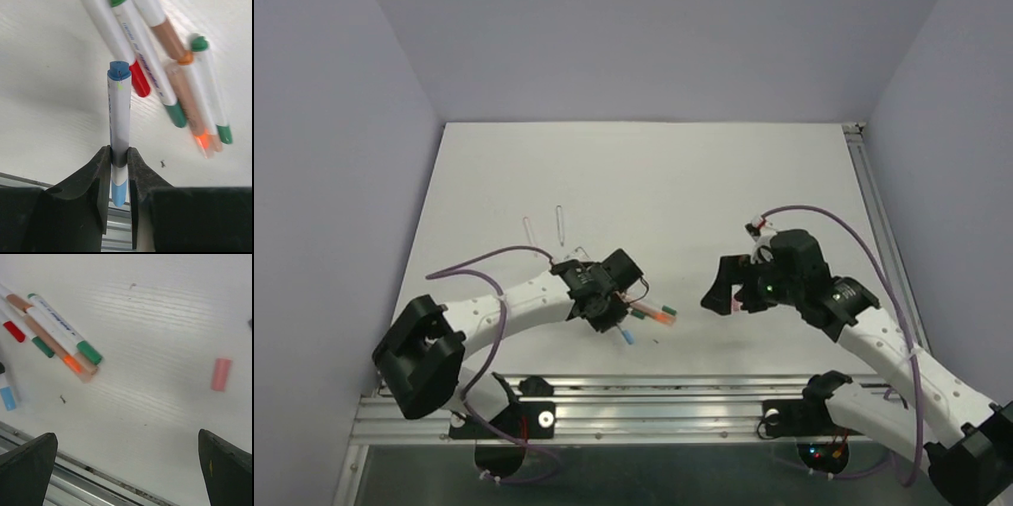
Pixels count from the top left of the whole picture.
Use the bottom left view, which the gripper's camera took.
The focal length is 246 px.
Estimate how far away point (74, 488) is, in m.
0.337
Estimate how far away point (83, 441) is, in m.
0.313
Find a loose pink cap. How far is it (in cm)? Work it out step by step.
Location: (221, 374)
Edge pixels: (217, 390), (224, 358)
Apparent span = sqrt((224 - 217)^2 + (390 - 358)^2) = 33 px
Physical span ≈ 3.1 cm
Distance from the camera = focal length * physical span / apparent span = 246 * 3.1 / 33 = 23.1 cm
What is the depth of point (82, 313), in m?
0.279
